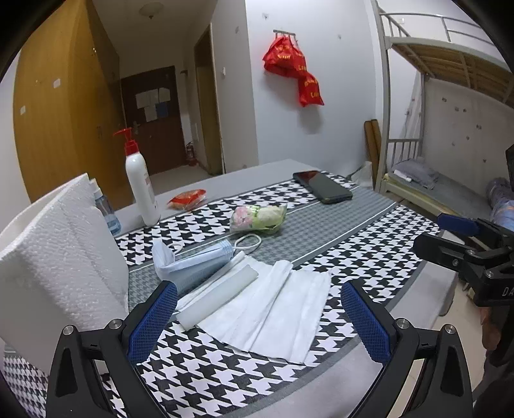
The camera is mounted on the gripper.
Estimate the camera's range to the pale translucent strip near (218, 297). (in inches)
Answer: 8.1 inches
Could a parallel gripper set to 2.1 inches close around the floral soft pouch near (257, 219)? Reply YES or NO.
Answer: YES
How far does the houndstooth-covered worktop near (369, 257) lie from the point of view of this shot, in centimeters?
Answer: 24.5 centimeters
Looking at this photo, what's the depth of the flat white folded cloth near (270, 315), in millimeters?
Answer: 192 millimeters
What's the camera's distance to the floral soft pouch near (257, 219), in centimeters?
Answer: 29.4 centimeters
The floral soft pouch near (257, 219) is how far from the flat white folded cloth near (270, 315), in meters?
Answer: 0.146 meters
